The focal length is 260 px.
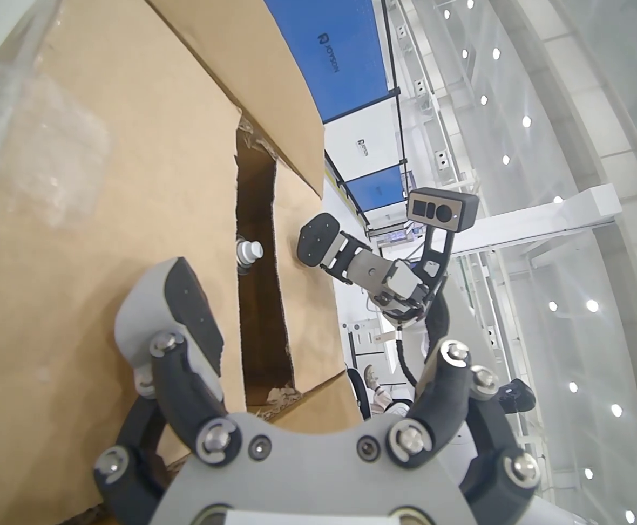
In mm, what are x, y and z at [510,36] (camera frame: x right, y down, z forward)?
(3408, -4033, 4240)

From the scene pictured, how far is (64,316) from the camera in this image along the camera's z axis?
3.05 inches

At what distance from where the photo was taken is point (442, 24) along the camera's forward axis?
17.216ft

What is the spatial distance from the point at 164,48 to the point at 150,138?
0.197 ft

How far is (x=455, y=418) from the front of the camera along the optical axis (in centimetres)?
6.4

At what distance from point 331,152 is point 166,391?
12.708 ft

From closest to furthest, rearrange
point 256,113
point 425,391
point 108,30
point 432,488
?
point 432,488
point 425,391
point 108,30
point 256,113

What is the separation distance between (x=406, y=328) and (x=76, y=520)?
0.994ft

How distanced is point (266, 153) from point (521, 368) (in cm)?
737.8

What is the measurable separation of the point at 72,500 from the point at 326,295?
27.6 cm

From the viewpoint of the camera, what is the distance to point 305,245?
272 millimetres

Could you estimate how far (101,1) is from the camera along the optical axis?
0.101m

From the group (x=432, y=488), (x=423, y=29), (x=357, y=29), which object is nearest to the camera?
(x=432, y=488)

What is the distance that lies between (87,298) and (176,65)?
0.139 meters

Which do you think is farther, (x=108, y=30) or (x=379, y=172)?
(x=379, y=172)

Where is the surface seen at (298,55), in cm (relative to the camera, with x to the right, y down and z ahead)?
(-17.8, -183.9, 224.6)

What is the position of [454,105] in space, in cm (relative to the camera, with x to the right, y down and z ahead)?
(291.8, -337.6, 545.4)

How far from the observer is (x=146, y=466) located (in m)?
0.065

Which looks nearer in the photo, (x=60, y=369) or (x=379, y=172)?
(x=60, y=369)

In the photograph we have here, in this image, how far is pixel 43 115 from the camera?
0.079 meters

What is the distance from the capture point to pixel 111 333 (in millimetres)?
90

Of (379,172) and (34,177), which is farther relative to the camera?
(379,172)

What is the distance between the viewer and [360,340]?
2.810 meters
